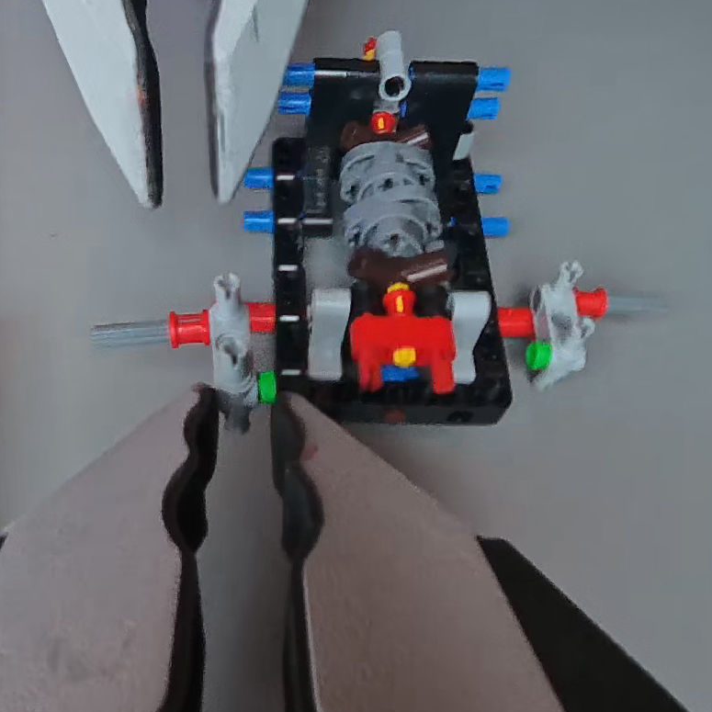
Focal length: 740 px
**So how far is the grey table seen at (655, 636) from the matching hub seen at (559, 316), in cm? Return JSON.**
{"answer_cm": 7.7}

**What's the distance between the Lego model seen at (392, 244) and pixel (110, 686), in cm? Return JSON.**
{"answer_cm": 12.9}

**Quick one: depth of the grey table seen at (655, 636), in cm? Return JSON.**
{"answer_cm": 16.8}

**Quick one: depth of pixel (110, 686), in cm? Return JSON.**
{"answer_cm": 6.8}

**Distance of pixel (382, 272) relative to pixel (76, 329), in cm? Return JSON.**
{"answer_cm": 7.9}

